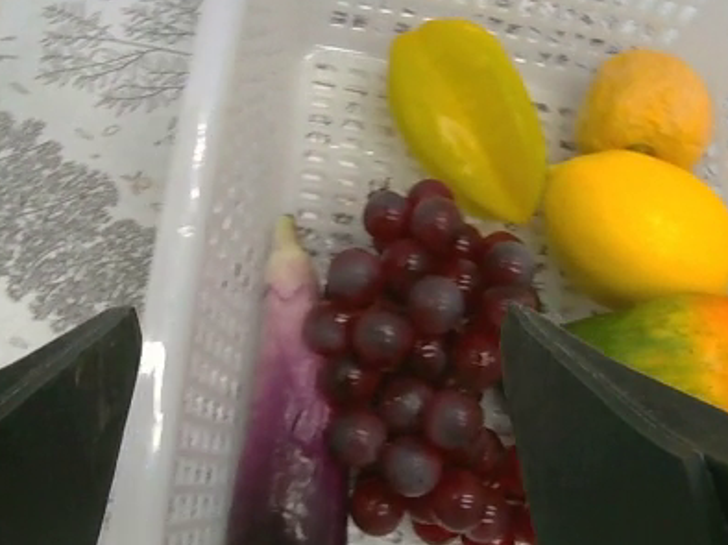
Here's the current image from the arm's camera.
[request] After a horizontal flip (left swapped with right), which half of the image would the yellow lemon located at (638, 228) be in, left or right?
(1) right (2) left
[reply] 2
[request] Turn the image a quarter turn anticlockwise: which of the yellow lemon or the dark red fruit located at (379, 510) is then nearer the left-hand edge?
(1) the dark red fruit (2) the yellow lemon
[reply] 2
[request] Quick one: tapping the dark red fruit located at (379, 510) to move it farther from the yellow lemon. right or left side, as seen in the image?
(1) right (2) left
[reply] 1
